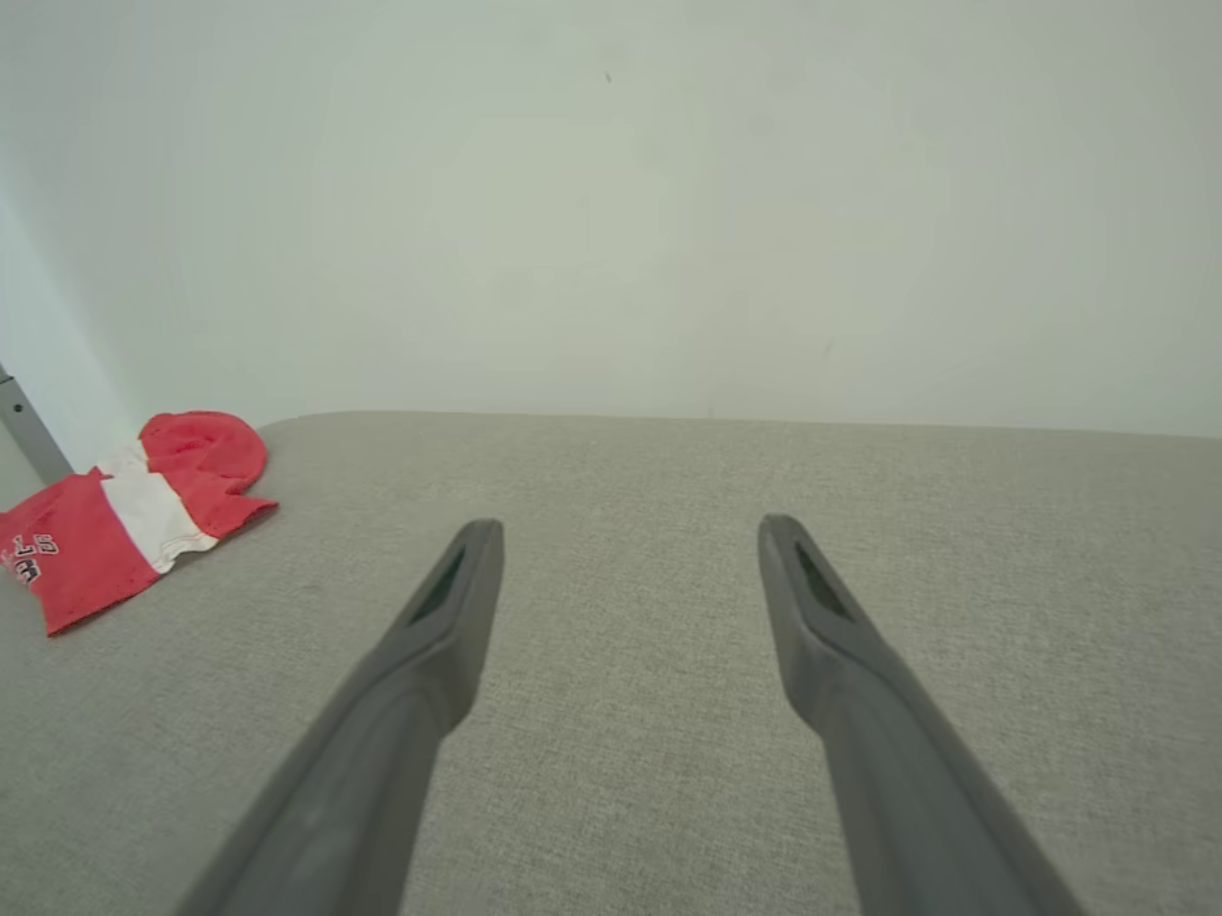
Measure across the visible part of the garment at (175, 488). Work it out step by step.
Physical size: about 19.0 cm
Endpoints: (16, 576), (261, 441)
Apparent size = sqrt((261 - 16)^2 + (576 - 441)^2) = 280 px
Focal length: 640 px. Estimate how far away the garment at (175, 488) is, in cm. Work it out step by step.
Distance = focal length * physical size / apparent size = 640 * 19.0 / 280 = 43.4 cm
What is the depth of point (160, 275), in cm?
86.2
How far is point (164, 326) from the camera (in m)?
0.914
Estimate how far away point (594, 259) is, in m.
0.637
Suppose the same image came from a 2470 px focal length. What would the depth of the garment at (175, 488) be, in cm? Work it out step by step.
Distance = focal length * physical size / apparent size = 2470 * 19.0 / 280 = 167.6 cm
